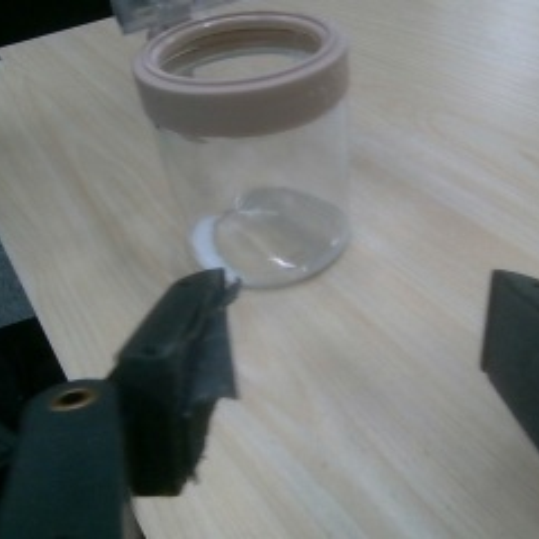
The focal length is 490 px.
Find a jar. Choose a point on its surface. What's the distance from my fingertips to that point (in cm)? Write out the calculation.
Where the fingertips would meet: pixel (349, 298), depth ≈ 11.2 cm
Jar: pixel (241, 126), depth ≈ 16.2 cm
Forward = object depth − fingertip depth = 16.2 − 11.2 = 5.0 cm
Right of the fingertips ≈ -3.2 cm
Down from the fingertips ≈ -5.4 cm
Distance = √(forward² + right² + down²) = √(5.0² + (-3.2)² + (-5.4)²) = 8.0 cm
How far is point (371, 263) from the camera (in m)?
0.226
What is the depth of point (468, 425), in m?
0.167
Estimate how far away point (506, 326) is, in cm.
9.4
